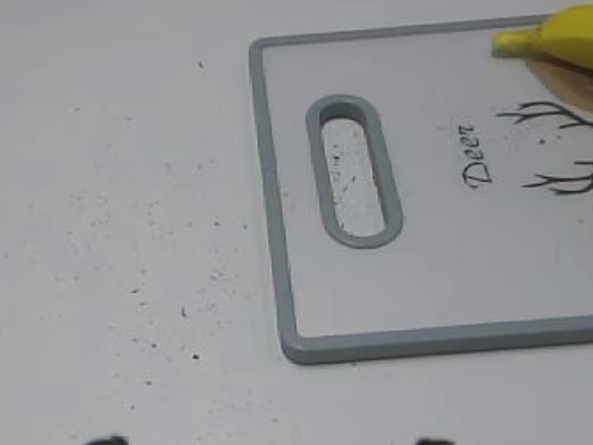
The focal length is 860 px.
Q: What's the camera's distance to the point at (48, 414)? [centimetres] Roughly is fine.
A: 37 cm
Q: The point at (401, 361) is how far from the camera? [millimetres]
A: 385 mm
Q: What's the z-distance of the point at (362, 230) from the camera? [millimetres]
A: 432 mm
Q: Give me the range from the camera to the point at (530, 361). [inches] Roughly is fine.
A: 15 in
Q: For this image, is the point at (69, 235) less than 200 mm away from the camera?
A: no
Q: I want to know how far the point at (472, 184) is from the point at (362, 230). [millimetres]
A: 64 mm
